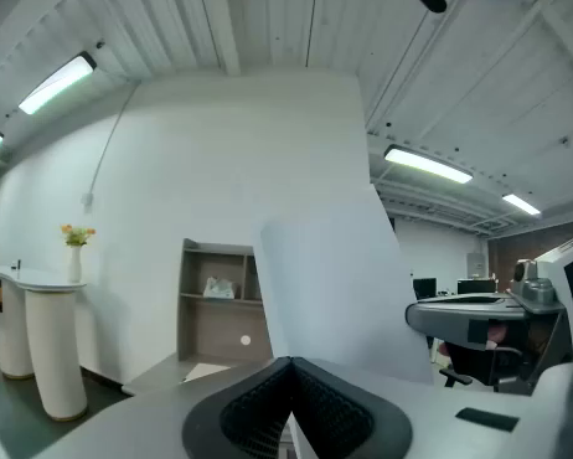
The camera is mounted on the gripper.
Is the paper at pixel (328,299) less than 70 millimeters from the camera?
nope
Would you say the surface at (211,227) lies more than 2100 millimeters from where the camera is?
nope
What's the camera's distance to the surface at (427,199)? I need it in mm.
approximately 2963 millimeters
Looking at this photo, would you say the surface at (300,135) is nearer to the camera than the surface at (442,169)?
yep
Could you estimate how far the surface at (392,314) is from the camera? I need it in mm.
approximately 144 millimeters
